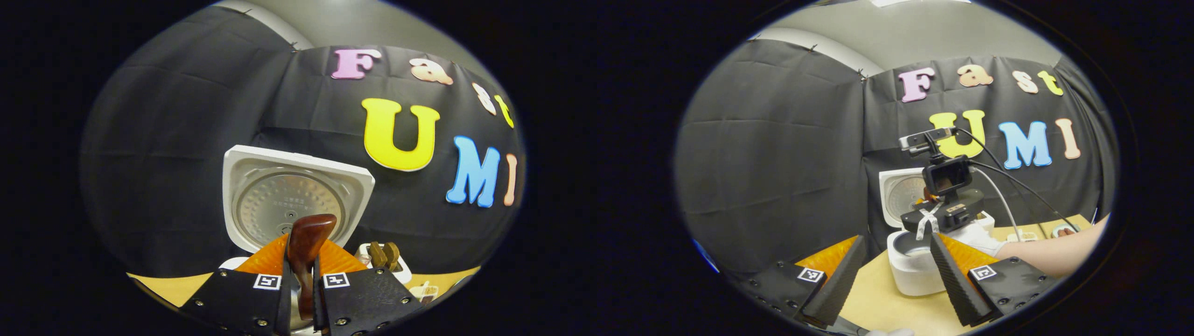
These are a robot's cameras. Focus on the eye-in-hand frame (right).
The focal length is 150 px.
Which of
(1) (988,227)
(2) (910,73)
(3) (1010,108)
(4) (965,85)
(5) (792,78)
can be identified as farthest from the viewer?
(2) (910,73)

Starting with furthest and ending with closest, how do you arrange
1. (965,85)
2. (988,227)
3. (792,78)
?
(965,85), (792,78), (988,227)

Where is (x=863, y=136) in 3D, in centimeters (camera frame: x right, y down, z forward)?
(-25.4, -29.3, 113.8)

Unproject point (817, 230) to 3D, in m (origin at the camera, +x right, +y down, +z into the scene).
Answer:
(-0.452, 0.394, 0.706)

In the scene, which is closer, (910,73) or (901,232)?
(901,232)

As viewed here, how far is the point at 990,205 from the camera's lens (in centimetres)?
76.6

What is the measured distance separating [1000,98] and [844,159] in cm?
115.7

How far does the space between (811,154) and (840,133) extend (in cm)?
27.8

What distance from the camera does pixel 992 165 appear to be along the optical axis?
2.490ft

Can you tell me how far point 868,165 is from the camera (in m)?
1.095

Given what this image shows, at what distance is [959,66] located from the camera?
79.4 centimetres

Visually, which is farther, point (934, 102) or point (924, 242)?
point (934, 102)

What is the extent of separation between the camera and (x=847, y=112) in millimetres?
995

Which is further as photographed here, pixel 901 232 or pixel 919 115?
pixel 919 115

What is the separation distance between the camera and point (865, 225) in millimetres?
1021

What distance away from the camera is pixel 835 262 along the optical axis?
87 mm

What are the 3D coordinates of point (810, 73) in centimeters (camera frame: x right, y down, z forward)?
(-58.1, -75.4, 68.5)

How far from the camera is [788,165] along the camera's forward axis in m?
0.624

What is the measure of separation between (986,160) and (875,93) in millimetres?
1038

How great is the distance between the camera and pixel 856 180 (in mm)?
1022

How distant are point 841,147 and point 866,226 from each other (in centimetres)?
67.6

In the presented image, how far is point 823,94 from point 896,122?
57.3 centimetres

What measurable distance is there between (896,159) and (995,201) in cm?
73.6
